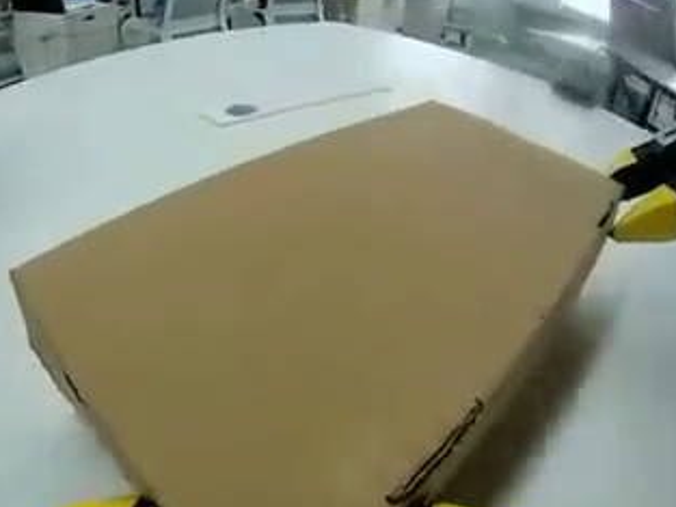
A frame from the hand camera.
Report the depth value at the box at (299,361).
11.3 cm
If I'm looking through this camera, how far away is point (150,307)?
12.4 cm
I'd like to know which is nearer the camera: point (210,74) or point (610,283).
Point (610,283)
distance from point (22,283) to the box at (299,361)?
10.5 cm
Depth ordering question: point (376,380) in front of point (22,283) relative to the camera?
Yes
